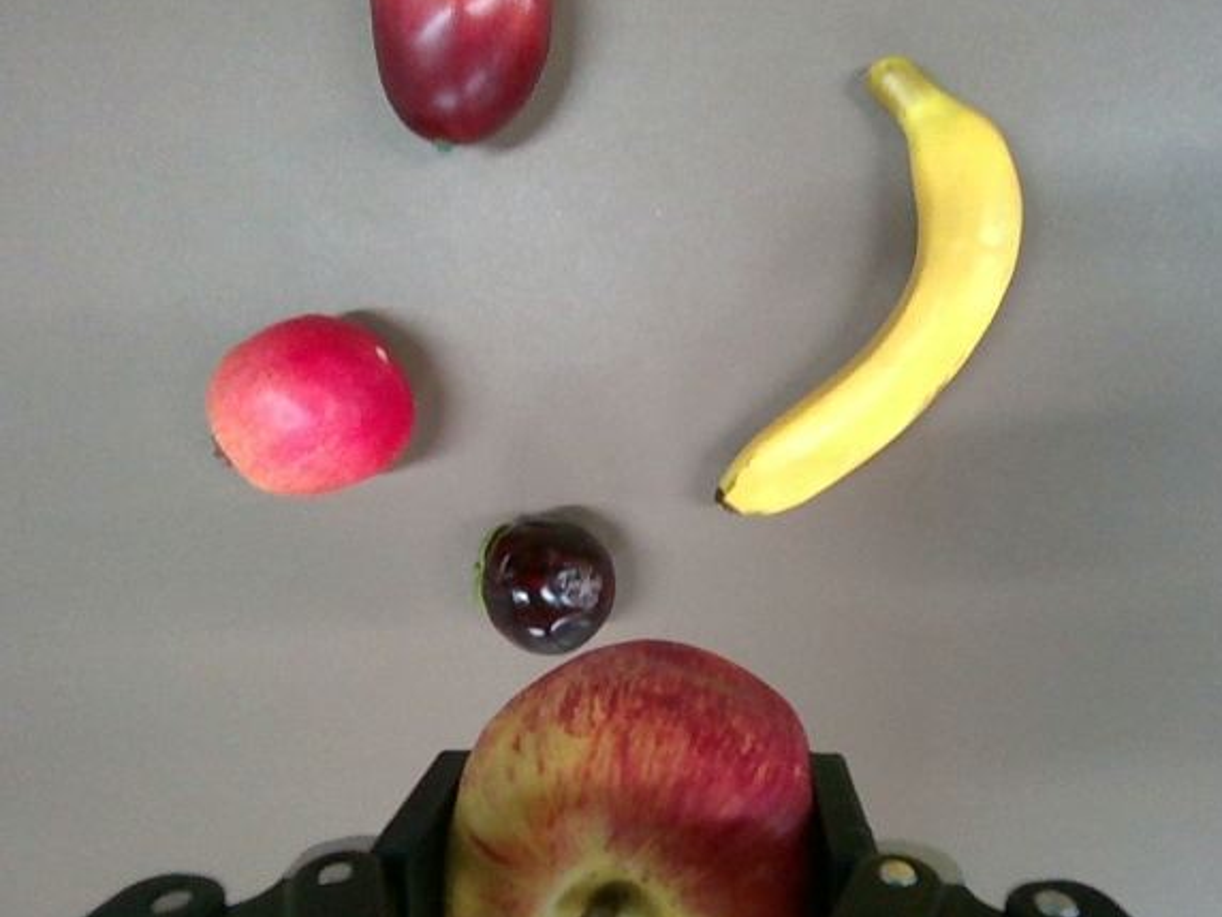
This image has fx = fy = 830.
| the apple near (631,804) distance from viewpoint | 0.122 meters |
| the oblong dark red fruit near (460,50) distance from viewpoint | 0.294 meters |
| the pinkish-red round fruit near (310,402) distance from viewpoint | 0.325 meters |
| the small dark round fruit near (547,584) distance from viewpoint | 0.358 meters |
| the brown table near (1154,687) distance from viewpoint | 0.401 meters |
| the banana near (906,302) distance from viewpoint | 0.327 meters |
